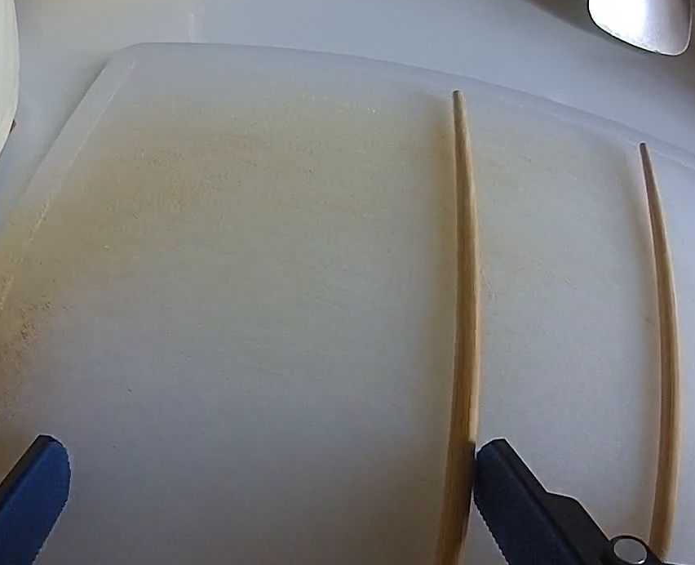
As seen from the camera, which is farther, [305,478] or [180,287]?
[180,287]

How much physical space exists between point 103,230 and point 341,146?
8.6 centimetres

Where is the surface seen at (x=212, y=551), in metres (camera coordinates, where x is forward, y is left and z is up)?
(0.100, 0.029, -0.062)

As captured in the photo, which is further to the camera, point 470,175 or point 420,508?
point 470,175

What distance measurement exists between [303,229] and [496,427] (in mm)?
81

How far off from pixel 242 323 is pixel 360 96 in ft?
0.359

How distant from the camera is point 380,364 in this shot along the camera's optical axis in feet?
0.431

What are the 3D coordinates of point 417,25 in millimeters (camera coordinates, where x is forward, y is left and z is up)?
(254, -43, 143)

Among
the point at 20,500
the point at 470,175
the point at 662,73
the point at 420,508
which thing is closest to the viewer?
the point at 20,500

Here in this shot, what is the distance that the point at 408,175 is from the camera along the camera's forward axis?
171 millimetres

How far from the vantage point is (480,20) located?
0.274 m

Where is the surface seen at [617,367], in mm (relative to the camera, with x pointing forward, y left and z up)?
(142, -87, -26)

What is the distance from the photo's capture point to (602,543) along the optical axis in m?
0.071

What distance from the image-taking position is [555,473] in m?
0.121

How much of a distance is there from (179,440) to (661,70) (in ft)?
1.289

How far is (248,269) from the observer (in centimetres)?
14.1

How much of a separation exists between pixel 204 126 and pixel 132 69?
0.183 ft

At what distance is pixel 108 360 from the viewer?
12.0 cm

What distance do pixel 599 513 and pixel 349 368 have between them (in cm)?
8.3

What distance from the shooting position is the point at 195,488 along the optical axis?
0.107 m

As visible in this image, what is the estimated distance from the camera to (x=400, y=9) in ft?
0.866

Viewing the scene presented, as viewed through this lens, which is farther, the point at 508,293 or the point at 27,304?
the point at 508,293

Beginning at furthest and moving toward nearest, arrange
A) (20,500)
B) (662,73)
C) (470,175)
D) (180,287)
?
(662,73) > (470,175) > (180,287) > (20,500)
